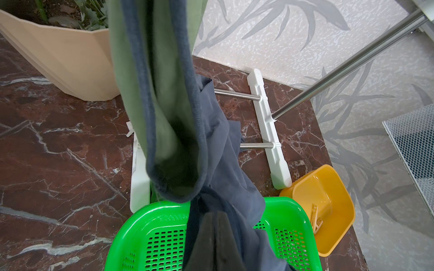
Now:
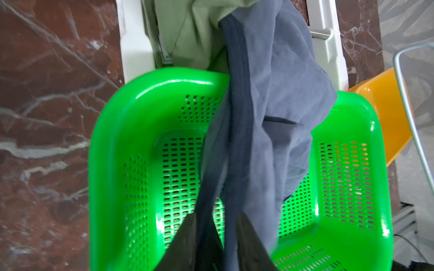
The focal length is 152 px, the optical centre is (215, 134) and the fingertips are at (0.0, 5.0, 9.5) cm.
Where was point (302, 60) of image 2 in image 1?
[235, 187]
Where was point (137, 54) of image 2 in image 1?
[140, 184]
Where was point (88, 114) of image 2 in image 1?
[102, 218]
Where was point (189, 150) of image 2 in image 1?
[167, 242]
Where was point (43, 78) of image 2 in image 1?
[80, 196]
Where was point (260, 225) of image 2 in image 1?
out of view
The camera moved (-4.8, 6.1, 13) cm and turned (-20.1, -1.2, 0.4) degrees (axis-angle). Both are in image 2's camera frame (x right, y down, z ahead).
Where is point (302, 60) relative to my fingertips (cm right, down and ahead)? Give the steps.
In image 1: (235, 187)
Lens distortion: small, but non-square pixels can throw off triangulation
Depth ~ 15.3 cm
Right of the camera ~ 8.7 cm
Down from the camera ~ -7.1 cm
Offset = (right, down, depth) - fingertips = (8.7, -7.1, 15.3) - (0.0, 5.0, 9.5) = (8.7, -12.1, 5.8) cm
Would closing now pinch that exact spot? no
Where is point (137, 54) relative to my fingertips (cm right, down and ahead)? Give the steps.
In image 1: (140, 184)
Lens distortion: small, but non-square pixels can throw off triangulation
Depth ~ 16.0 cm
Right of the camera ~ -8.3 cm
Down from the camera ~ -8.0 cm
Offset = (right, down, depth) - fingertips = (-8.3, -8.0, 16.0) - (0.0, 5.0, 9.5) = (-8.3, -13.0, 6.5) cm
Would closing now pinch that exact spot? no
